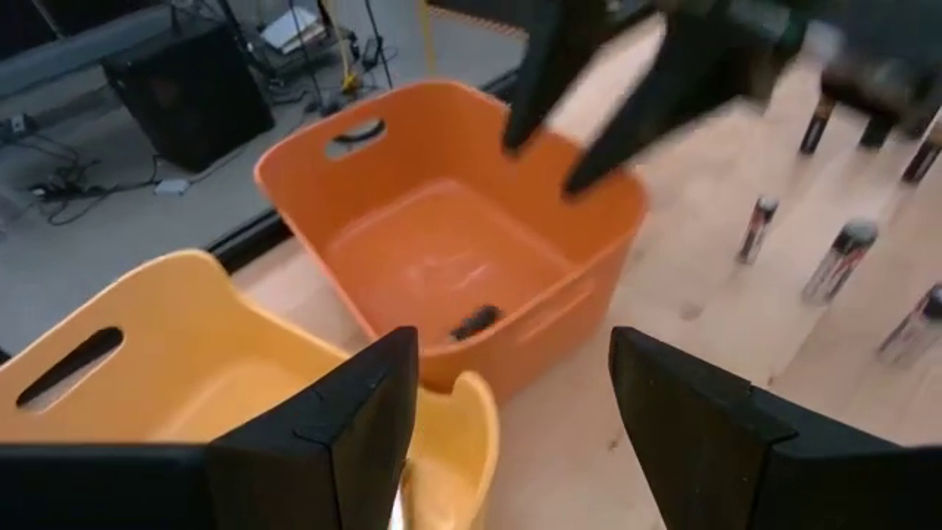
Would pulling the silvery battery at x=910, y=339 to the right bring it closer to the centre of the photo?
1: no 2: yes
1
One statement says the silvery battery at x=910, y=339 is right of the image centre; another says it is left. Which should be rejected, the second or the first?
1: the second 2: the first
1
